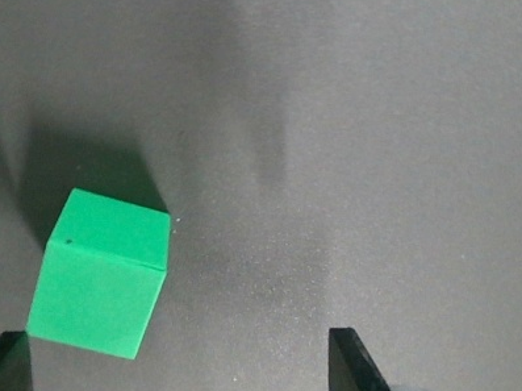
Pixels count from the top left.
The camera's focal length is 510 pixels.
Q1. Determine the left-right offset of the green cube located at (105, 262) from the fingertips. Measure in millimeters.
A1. 19 mm to the left

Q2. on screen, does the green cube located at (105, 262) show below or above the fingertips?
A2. above

